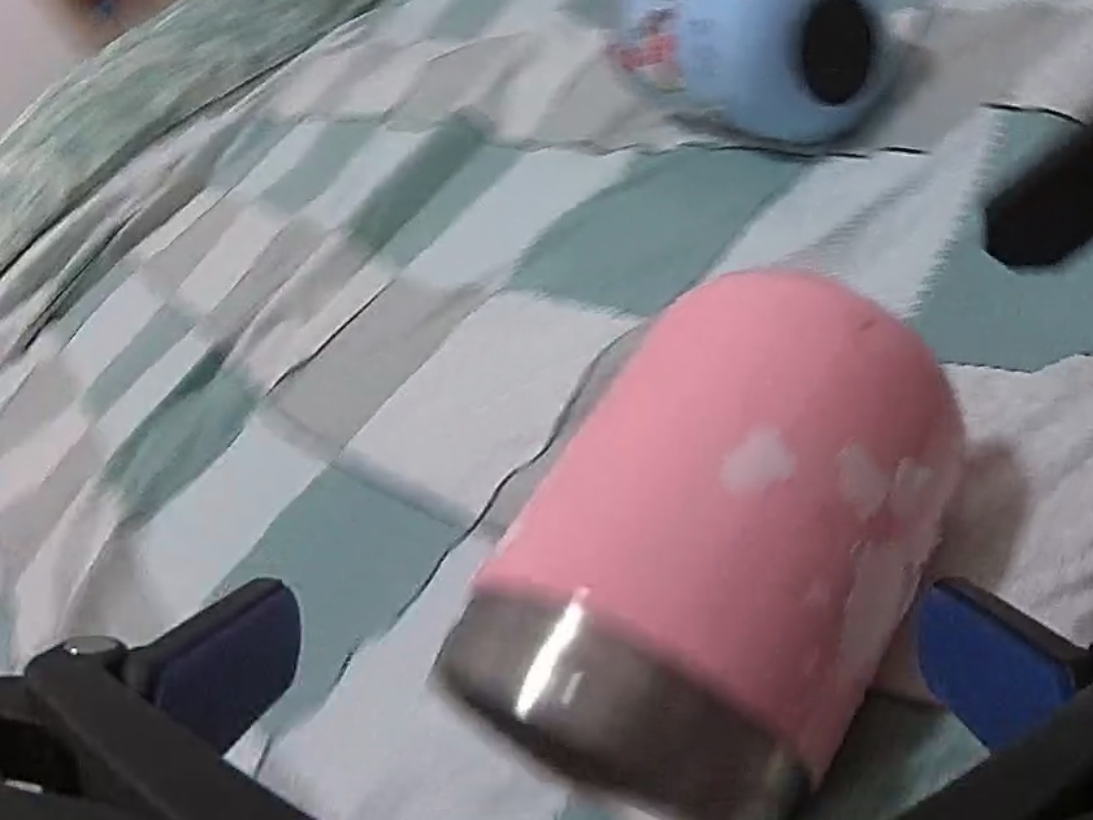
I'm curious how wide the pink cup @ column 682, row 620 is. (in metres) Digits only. 0.070
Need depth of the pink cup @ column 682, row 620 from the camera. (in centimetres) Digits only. 14.8
